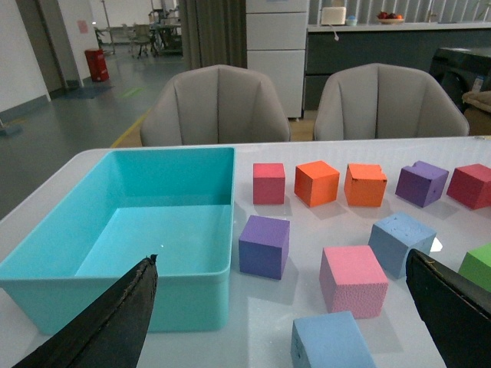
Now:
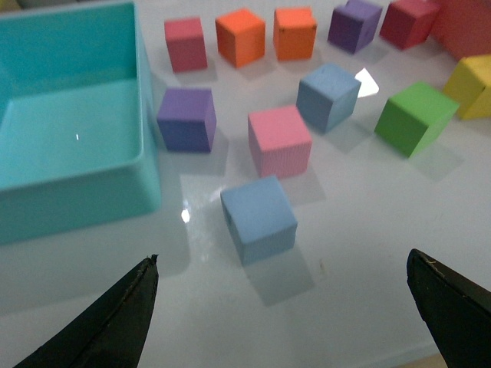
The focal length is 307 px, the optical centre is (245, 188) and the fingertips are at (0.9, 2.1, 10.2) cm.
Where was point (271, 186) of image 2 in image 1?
[347, 322]
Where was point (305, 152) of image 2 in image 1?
[380, 294]
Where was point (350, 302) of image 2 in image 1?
out of view
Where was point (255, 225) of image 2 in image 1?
[330, 362]
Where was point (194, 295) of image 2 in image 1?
out of view
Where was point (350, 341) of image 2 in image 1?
out of view
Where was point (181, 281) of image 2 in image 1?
out of view
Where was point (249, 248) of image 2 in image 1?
out of view
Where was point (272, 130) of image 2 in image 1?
[348, 266]
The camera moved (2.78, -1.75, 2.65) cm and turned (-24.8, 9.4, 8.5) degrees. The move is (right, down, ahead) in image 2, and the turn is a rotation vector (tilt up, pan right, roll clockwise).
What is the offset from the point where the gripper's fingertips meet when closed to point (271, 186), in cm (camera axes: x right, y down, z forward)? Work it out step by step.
Same point in image 1: (347, 322)
Lens distortion: small
Corrected for the turn = (347, 322) rotated by (24.8, -9.4, -8.5) degrees = (295, 169)
Parallax in x = 295 - 271 = 24 px
Pixels from centre = 295 - 245 = 50 px
Depth = (focal length · move right - pixels from centre · move ahead) / parallax = (307 · 2.78 - 50 · 2.65) / 24 = (853.46 - 132.5) / 24 = 720.96 / 24 = 30.0 cm
Right of the camera = (x - centre x) · depth / focal length = (271 - 245) · 30.0 / 307 = 2.5 cm
Down from the camera = (y - centre y) · depth / focal length = (186 - 188) · 30.0 / 307 = -0.2 cm
From the fingertips = (right, down, depth) - fingertips = (2.5, -0.2, 30.0) - (0.9, 2.1, 10.2) = (1.6, -2.3, 19.8) cm
Would the fingertips close on that exact spot? no
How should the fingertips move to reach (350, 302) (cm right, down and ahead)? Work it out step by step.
Same point in image 1: out of view, so can't triangulate
Depth ≈ 29.9 cm
Right of the camera = (x - centre x) · depth / focal length = (350 - 245) · 29.9 / 307 = 10.2 cm
Down from the camera = (y - centre y) · depth / focal length = (302 - 188) · 29.9 / 307 = 11.1 cm
From the fingertips = (right, down, depth) - fingertips = (10.2, 11.1, 29.9) - (0.9, 2.1, 10.2) = (9.3, 9.0, 19.7) cm
Would the fingertips close on that exact spot? no
